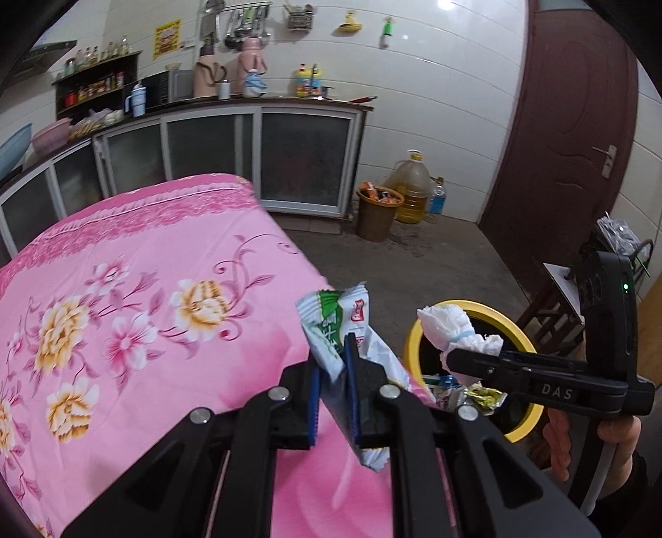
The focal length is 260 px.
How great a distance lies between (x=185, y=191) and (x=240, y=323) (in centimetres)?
43.7

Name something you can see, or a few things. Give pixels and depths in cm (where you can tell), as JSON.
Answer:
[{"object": "oil jug", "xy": [410, 186], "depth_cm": 156.3}, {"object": "dark door", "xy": [571, 145]}, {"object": "kitchen cabinets", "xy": [290, 162], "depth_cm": 118.6}, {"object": "pink flowered table", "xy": [137, 290], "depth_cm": 28.4}, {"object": "brown bin", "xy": [377, 211], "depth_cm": 132.9}, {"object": "stool", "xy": [559, 290]}]

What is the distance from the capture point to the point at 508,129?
1340mm

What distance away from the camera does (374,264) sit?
129.8 centimetres

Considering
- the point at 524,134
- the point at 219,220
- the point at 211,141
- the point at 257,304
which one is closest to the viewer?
the point at 257,304

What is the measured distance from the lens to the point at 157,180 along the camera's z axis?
120.7cm

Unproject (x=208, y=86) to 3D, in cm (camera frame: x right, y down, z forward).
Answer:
(-76.9, -122.5, 110.3)

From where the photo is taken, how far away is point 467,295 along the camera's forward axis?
1.208 m

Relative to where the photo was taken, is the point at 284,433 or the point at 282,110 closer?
the point at 284,433

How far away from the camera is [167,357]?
227 mm

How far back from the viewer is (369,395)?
0.256ft

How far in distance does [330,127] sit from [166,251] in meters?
1.016

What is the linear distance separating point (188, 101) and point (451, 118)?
1.752 meters

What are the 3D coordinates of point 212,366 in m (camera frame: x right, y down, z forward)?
(-0.123, 0.088, 0.232)

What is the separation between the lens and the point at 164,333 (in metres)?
0.249

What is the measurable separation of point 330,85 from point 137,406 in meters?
1.817

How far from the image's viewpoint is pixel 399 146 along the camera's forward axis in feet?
5.167

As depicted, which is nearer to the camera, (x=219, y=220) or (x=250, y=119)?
(x=219, y=220)
